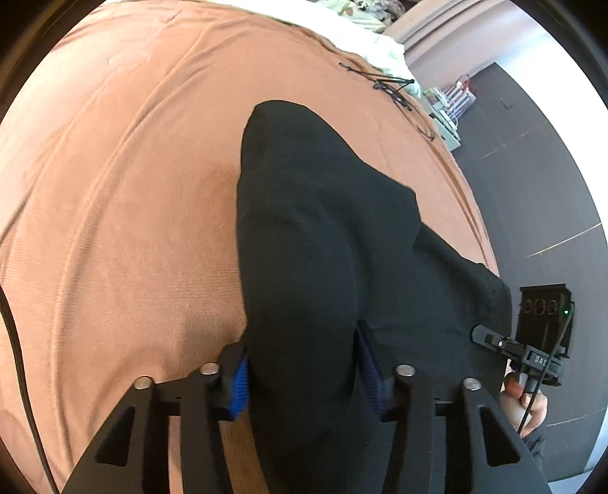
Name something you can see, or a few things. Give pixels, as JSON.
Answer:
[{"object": "black garment", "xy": [323, 266]}]

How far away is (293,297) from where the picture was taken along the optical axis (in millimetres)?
93

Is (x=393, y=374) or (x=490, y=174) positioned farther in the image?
(x=490, y=174)

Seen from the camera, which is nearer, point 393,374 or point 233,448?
point 393,374

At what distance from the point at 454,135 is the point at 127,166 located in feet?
5.486

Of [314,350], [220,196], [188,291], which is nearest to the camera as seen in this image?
[314,350]

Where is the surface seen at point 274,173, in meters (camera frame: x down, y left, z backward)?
(-0.045, 0.015, -0.111)

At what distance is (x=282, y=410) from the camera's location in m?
0.086

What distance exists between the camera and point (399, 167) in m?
0.319

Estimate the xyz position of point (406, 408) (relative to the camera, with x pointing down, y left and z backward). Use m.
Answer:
(0.045, -0.032, -0.057)

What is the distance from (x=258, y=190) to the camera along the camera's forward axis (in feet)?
0.360

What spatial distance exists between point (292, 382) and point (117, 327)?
0.096m

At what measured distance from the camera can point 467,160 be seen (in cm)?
115.9

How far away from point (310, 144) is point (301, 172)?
24 millimetres

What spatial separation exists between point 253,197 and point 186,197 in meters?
0.062

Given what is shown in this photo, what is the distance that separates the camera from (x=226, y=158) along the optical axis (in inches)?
6.44

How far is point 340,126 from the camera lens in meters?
0.268

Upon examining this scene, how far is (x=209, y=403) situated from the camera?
6.0 cm
